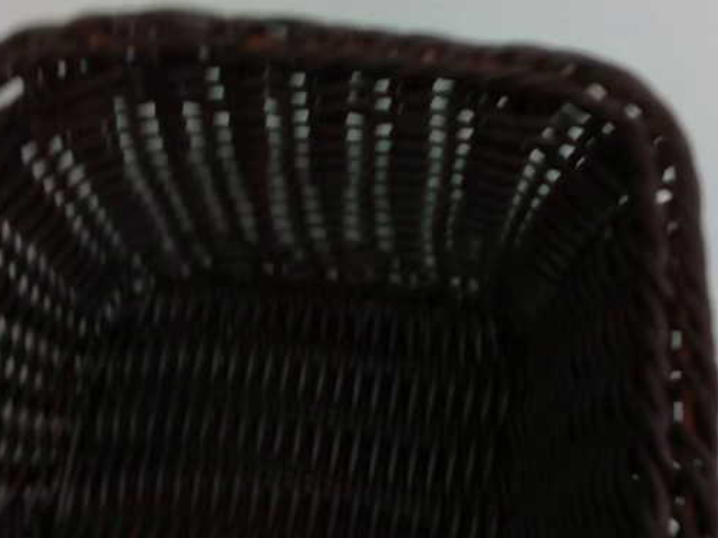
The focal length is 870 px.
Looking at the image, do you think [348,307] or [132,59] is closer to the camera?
[132,59]

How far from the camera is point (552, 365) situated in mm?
257

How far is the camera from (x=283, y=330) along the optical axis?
30.2 cm

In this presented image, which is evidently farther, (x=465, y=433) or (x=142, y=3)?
(x=142, y=3)

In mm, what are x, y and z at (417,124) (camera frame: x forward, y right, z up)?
(248, 17, 41)

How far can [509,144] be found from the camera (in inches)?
9.68

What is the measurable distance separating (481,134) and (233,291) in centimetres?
11.3

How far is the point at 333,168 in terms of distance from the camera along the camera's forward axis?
10.58 inches

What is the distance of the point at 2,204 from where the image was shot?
260mm

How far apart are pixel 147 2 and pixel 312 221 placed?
0.585 feet

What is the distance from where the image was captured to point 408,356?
0.29m

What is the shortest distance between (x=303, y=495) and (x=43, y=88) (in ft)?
0.48

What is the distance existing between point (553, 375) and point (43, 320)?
0.532 feet

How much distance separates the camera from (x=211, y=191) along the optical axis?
288mm

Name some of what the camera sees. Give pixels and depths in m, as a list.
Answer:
- basket (325, 418): 0.285 m

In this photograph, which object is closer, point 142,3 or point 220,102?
point 220,102

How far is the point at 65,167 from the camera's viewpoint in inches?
10.72

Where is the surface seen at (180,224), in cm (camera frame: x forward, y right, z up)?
(30.0, -6.2, 1.5)
